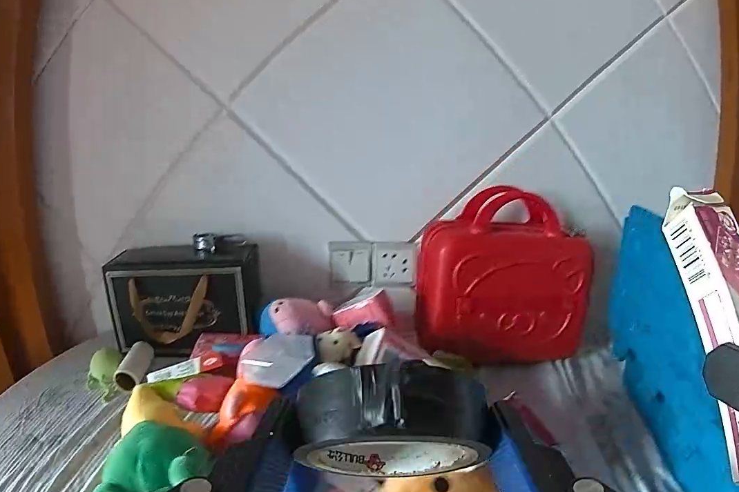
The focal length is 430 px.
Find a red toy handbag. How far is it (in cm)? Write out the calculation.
Pixel: (501, 290)
Edges: (501, 361), (508, 186)
Size in the image = sqrt((508 - 501)^2 + (361 - 186)^2) = 175 px
Real size: about 29.0 cm
Depth = focal length * real size / size in the image = 430 * 29.0 / 175 = 71.3 cm
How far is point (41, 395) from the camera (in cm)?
54.0
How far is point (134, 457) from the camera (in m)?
0.348
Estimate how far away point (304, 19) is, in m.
0.615
